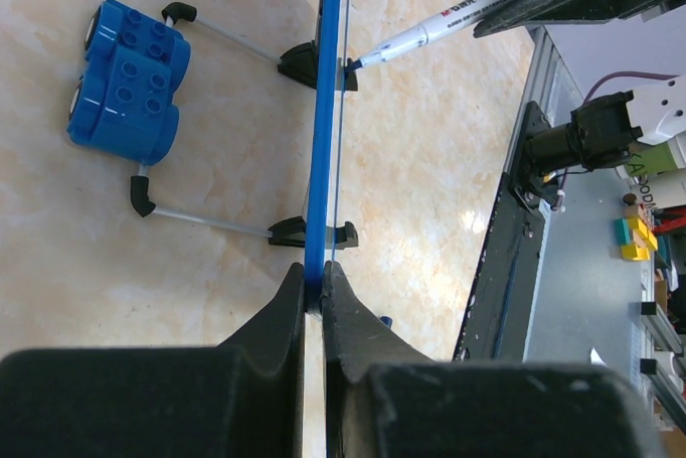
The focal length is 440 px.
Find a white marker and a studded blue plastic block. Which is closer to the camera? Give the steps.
White marker: pixel (470, 10), depth ~ 17.6 cm
Studded blue plastic block: pixel (123, 113), depth ~ 23.5 cm
Compare the depths: 17.6 < 23.5
Closer: white marker
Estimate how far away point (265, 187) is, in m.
0.338
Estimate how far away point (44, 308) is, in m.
0.231
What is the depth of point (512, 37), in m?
0.710
